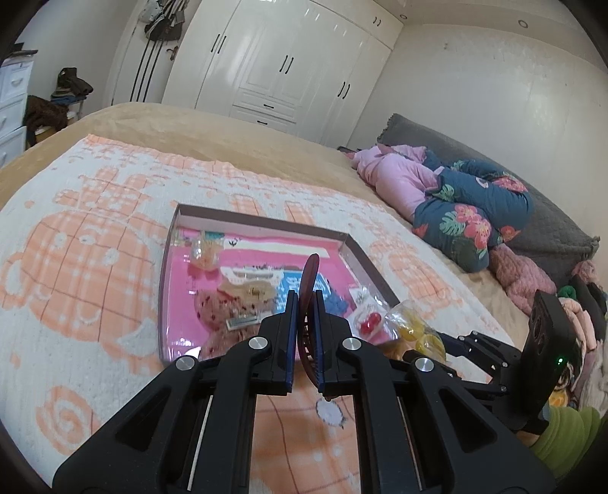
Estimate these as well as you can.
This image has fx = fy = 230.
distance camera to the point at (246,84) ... 204.3 cm.
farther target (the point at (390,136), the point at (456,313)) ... The point at (390,136).
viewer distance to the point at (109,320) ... 15.1 cm.
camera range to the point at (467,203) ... 72.3 cm.
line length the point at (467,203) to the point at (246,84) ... 236.8 cm.
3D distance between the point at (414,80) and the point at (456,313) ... 261.8 cm.
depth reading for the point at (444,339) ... 19.1 cm.
